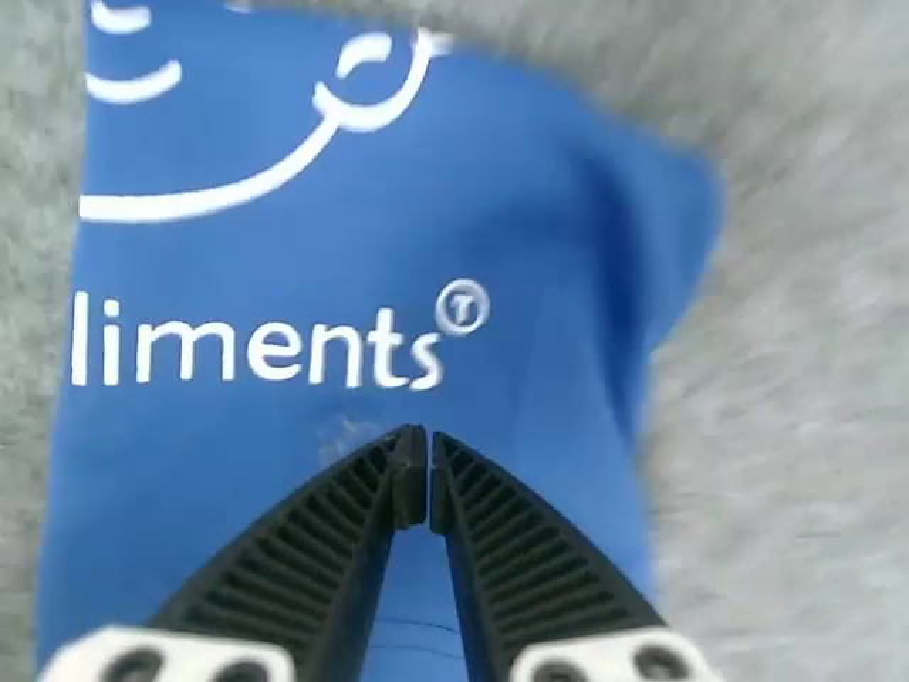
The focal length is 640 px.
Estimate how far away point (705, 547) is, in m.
0.209
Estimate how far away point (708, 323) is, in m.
0.191
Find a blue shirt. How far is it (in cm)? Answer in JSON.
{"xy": [355, 215], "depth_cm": 15.1}
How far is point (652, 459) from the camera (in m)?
0.197
